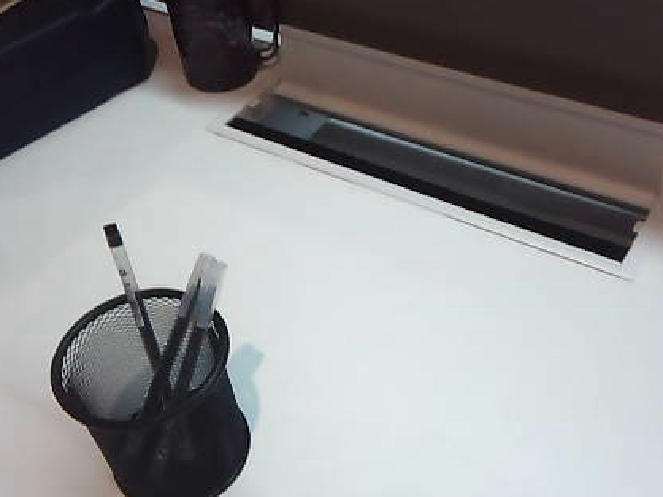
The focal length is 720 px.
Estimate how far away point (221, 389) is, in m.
0.377
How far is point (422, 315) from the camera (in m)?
0.502
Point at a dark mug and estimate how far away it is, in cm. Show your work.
Pixel: (214, 8)
Opposite edges: (175, 34), (276, 15)
Span in the image = √((276 − 175)² + (34 − 15)²) = 103 px
True span ≈ 9.9 cm
Distance from the camera = focal length × true span / span in the image = 720 × 9.9 / 103 = 69.2 cm
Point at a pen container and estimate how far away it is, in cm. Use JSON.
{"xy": [176, 453], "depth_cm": 37.8}
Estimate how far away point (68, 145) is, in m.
0.670
